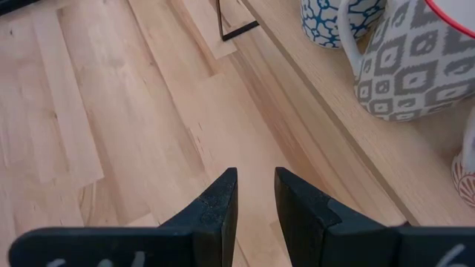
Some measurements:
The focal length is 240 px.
(1) What's the approach distance from the fingertips to the handle seen at (x=355, y=56) in inches?
Solution: about 4.0 in
(2) To get my fingers lined up with the handle seen at (x=355, y=56), which way and how far do I move sideways in inches?
Solution: 3.3 in right
(3) I'm the arm. In my wrist camera, how far is the handle seen at (x=355, y=56) above or below where I'm pointing in inches?
Solution: 1.9 in up
